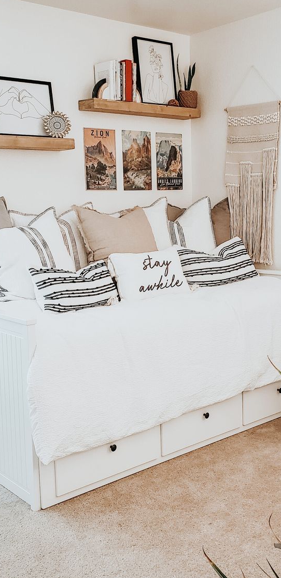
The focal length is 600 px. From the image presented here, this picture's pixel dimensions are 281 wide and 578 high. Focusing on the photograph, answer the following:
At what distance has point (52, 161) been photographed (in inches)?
135

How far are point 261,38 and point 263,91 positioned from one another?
304 millimetres

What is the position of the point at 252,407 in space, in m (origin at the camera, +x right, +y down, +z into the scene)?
(0.57, 0.61, 3.07)

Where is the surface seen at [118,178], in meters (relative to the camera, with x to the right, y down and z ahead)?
(-0.14, -0.70, 3.77)

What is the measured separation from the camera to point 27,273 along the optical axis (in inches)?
110

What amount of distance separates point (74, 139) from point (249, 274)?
4.19 feet

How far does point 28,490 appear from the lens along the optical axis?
89.5 inches

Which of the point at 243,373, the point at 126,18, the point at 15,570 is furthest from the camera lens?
the point at 126,18

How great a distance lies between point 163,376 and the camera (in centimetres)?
253

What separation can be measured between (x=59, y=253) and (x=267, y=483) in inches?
56.9

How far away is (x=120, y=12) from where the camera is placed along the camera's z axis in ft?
11.4

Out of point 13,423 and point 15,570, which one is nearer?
point 15,570

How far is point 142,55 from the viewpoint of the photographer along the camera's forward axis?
3.77m

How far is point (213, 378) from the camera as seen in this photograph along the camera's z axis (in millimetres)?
2725

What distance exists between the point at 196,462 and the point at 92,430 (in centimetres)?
65

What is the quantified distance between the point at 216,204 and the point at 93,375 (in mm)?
2011

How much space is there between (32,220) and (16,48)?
0.94m

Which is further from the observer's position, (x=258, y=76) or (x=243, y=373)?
(x=258, y=76)

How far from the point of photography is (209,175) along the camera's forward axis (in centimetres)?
410

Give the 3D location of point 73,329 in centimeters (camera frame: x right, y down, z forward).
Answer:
(-26, 15, 229)

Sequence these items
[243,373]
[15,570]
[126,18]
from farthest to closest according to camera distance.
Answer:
[126,18] → [243,373] → [15,570]

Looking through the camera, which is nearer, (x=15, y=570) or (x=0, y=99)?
(x=15, y=570)

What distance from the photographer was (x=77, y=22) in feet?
11.4
